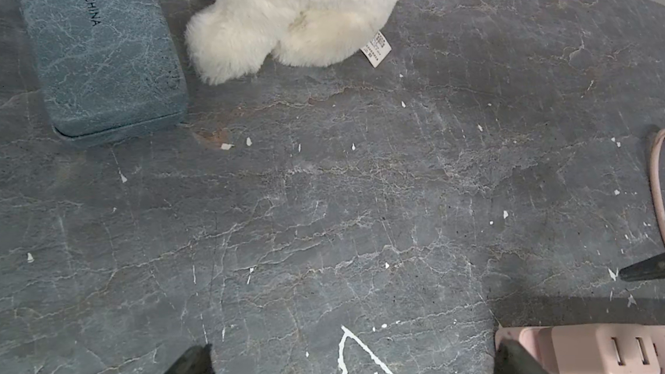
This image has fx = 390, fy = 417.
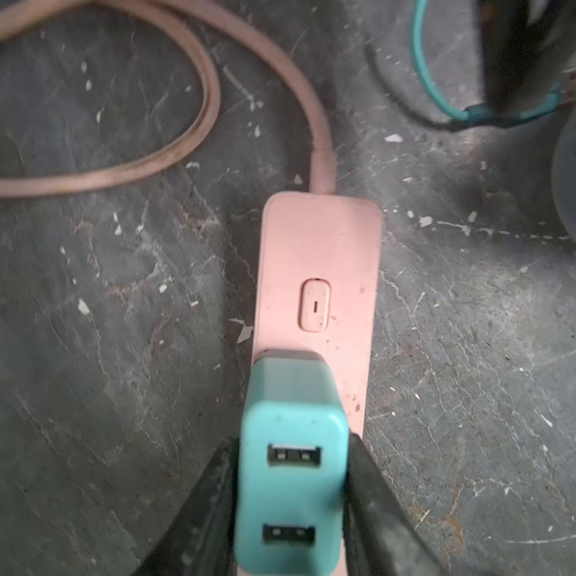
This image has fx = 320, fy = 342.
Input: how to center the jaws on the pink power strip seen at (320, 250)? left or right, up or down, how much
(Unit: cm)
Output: Right by 1.1 cm, then up by 4.3 cm
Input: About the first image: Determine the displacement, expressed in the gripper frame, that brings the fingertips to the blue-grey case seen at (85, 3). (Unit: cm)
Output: Left by 14.6 cm, then up by 5.8 cm, then forward by 16.1 cm
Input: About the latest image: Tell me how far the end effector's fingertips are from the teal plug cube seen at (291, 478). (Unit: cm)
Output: ~2.1 cm
